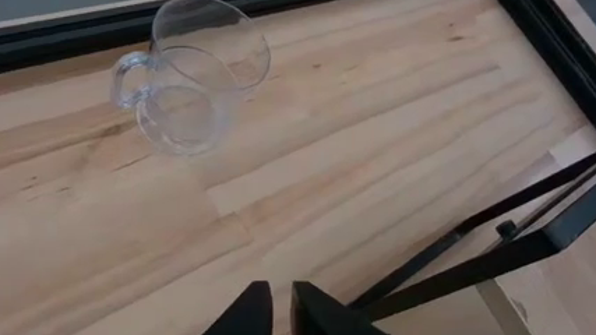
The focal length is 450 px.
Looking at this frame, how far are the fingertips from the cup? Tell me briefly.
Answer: approx 26.5 centimetres
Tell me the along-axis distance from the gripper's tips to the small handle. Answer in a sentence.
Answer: That'd be 17.2 centimetres.
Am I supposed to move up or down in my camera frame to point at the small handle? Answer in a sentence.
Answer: The gripper should go up.
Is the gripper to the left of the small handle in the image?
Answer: no
